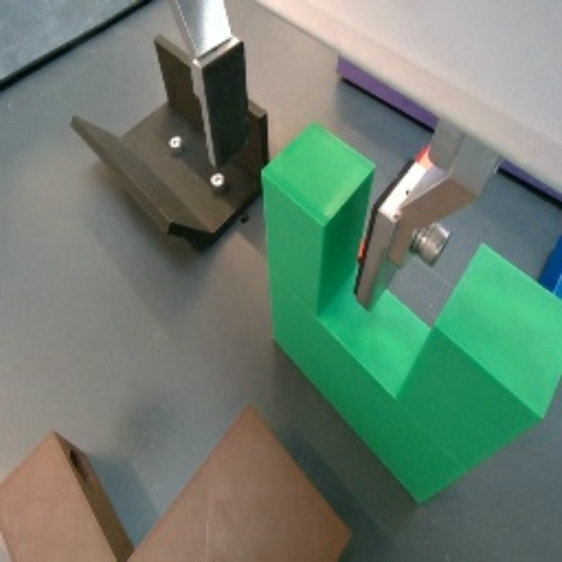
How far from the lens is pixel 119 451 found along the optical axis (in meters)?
0.184

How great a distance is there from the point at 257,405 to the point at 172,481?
0.053 metres

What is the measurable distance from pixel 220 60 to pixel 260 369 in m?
0.126

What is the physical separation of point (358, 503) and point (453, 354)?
0.320 ft

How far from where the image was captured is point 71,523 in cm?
14.2

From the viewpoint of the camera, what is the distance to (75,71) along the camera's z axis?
0.347 meters

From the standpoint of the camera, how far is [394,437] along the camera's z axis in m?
0.151

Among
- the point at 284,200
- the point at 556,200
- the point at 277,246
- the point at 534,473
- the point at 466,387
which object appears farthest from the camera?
the point at 556,200

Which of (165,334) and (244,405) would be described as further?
(165,334)

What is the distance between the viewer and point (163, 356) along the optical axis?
0.206 metres

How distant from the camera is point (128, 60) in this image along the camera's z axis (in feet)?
1.153

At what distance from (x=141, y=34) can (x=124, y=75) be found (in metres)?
0.061

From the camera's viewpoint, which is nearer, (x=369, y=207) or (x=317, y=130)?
(x=317, y=130)

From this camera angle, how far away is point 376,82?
293 mm

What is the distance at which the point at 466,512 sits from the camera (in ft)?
0.539

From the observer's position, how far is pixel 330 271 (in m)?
0.137

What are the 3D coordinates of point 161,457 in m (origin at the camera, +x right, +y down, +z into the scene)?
(-0.060, 0.071, 0.181)

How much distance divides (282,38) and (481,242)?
250 mm

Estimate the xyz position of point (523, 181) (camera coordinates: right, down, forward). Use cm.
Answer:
(18.8, -5.6, 25.6)

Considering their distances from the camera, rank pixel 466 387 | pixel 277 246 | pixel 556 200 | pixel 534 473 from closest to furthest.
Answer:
pixel 466 387, pixel 277 246, pixel 534 473, pixel 556 200

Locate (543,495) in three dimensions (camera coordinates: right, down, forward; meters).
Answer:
(0.131, 0.079, 0.166)

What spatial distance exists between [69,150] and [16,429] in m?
0.182
